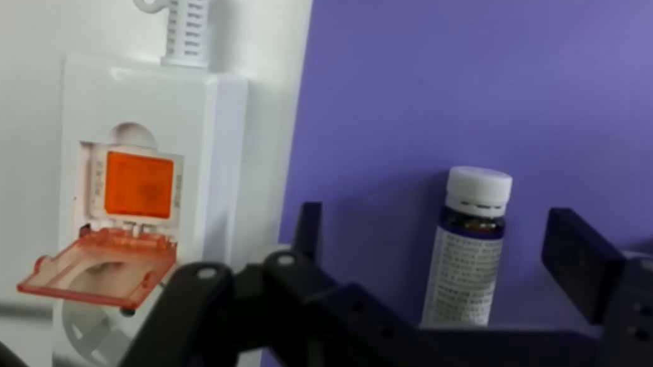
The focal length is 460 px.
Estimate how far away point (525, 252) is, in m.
0.186
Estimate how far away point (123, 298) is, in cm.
12.4
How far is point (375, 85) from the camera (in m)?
0.174
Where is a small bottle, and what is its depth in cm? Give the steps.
Location: (466, 254)
Edge pixels: (435, 244), (500, 255)
Apparent size = √((500 - 435)² + (255 - 244)²) = 66 px
True size ≈ 2.3 cm
Distance from the camera = focal length · true size / apparent size = 460 · 2.3 / 66 = 16.0 cm
